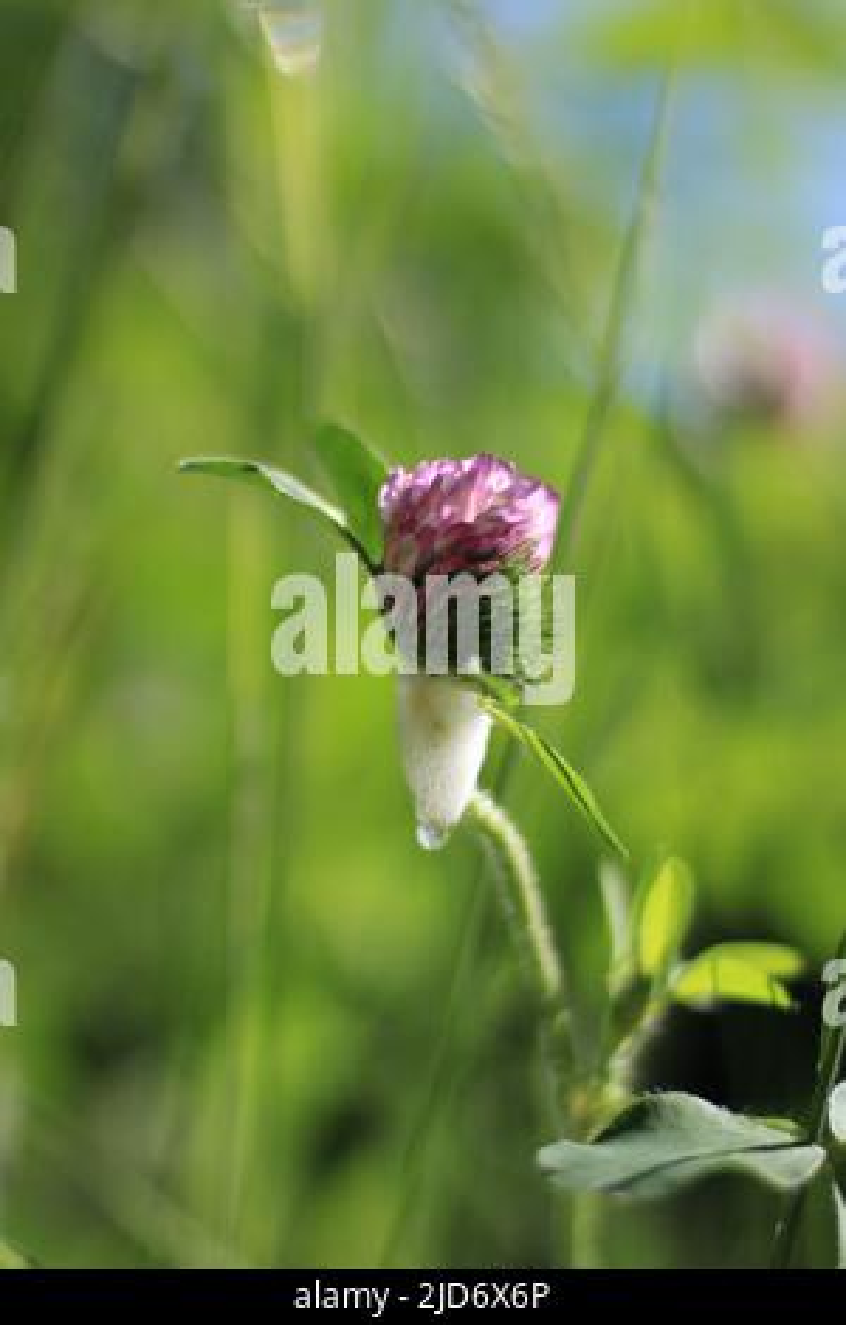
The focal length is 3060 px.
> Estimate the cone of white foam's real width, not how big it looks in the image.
approx. 1.0 cm
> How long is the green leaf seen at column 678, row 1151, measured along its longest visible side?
approx. 3.3 cm
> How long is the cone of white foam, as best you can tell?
approx. 2.1 cm
